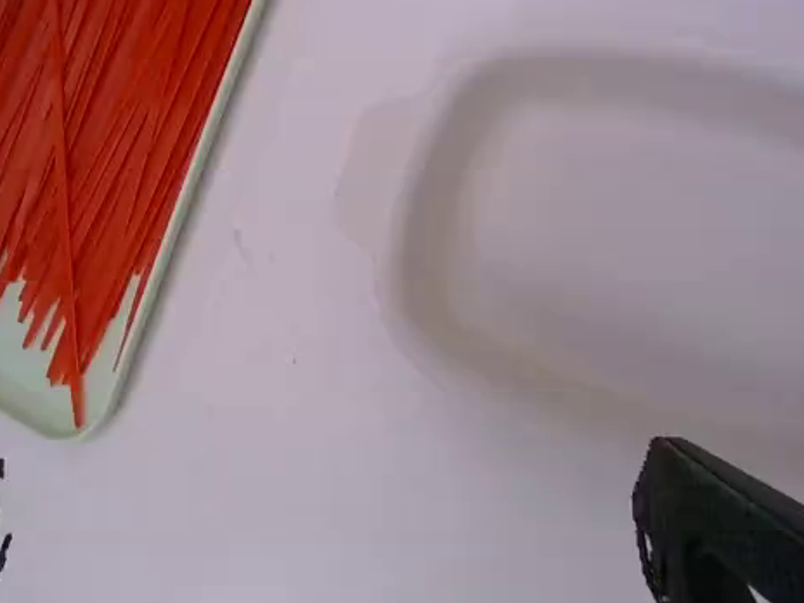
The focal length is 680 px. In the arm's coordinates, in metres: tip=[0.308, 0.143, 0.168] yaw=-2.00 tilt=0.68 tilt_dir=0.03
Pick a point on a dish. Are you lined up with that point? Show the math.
Dish: pixel (661, 260)
Going straight down, the gripper lands at: (489, 383)
Error right in the picture ~ 0.068 m
Error up in the picture ~ 0.049 m
Picture right, in the arm's axes = (cos(yaw), sin(yaw)) = (cos(-2.00), sin(-2.00)) = (-0.416, -0.909)
Picture up, in the arm's axes = (-sin(yaw), cos(yaw)) = (0.909, -0.416)
Move = error right * picture right + error up * picture up = 0.068 * (-0.416, -0.909) + 0.049 * (0.909, -0.416) = (0.016, -0.082) m
New position = tip + move = (0.308, 0.143) + (0.016, -0.082) = (0.324, 0.061) m
Distance to move = sqrt(0.016**2 + (-0.082)**2) = 0.084 m
Lined up (within 0.02 m)? 0.084 >= 0.02, so no
